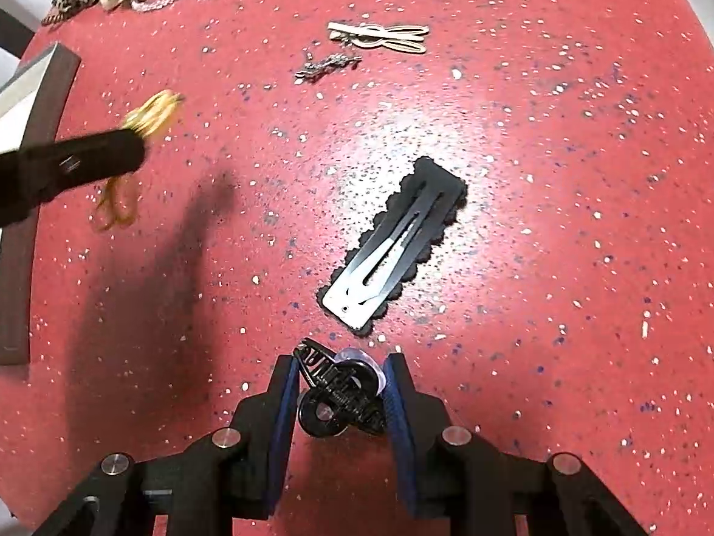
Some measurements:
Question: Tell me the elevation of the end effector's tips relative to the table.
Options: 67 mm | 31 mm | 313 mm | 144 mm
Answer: 31 mm

